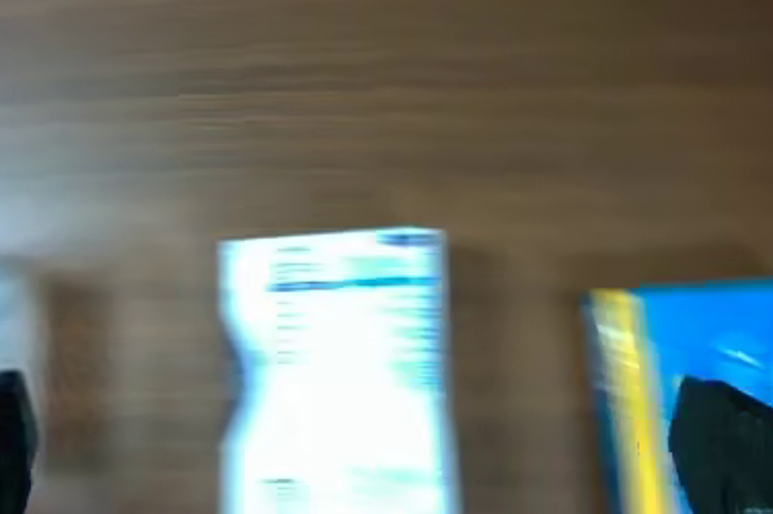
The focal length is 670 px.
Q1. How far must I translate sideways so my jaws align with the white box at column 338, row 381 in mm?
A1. Left: 12 mm.

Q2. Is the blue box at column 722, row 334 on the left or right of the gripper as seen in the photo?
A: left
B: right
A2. B

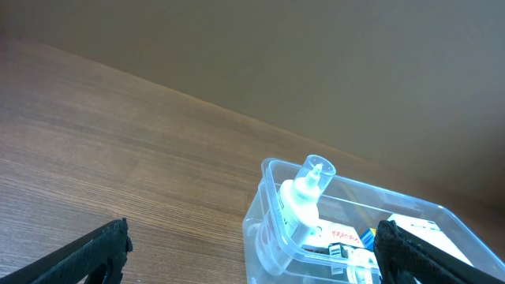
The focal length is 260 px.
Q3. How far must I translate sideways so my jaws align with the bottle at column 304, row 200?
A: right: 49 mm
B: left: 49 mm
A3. A

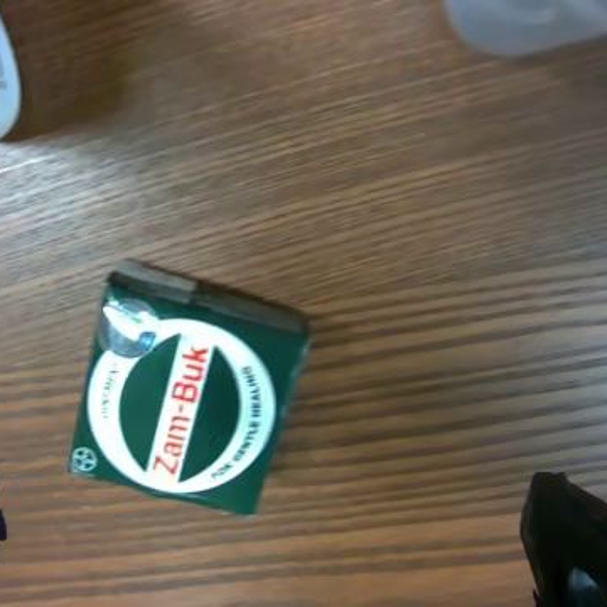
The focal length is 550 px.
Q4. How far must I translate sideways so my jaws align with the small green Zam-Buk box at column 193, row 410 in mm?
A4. Left: 20 mm.

